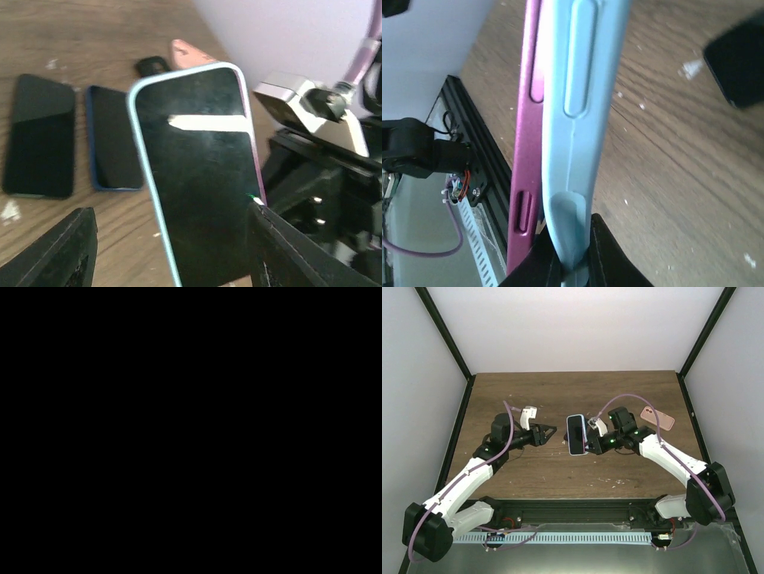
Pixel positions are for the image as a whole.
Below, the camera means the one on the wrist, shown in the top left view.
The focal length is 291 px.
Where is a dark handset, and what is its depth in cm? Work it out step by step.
Position in the image: (41, 133)
Edge pixels: (8, 133), (74, 139)
Size in pixels = √((74 − 8)² + (139 − 133)²) = 66 px
Real size ≈ 6.9 cm
Distance = focal length × real size ÷ size in pixels = 291 × 6.9 ÷ 66 = 30.4 cm
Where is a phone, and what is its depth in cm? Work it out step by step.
Position in the image: (196, 174)
Edge pixels: (149, 192), (258, 165)
Size in pixels = √((258 − 149)² + (192 − 165)²) = 112 px
Real size ≈ 7.4 cm
Distance = focal length × real size ÷ size in pixels = 291 × 7.4 ÷ 112 = 19.2 cm
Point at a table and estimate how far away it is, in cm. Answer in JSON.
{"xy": [41, 11], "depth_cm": 42.3}
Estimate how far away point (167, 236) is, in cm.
18.3
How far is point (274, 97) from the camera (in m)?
0.198
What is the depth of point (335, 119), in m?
0.189
